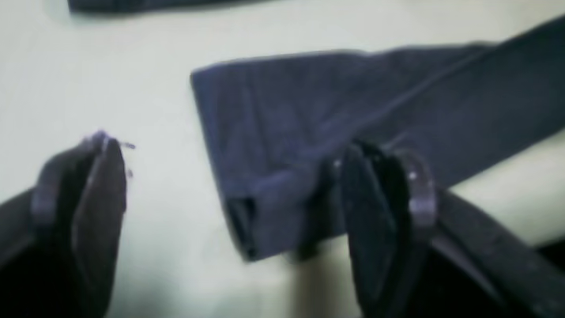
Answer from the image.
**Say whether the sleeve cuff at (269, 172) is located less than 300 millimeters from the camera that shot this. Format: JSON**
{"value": true}

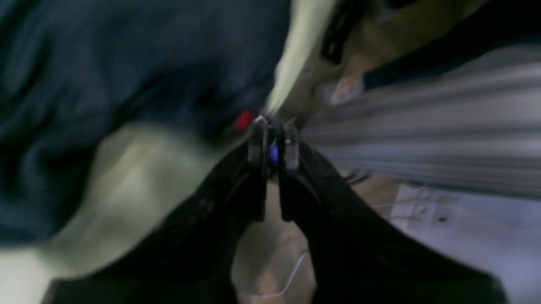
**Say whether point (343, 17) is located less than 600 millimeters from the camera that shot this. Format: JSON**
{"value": false}

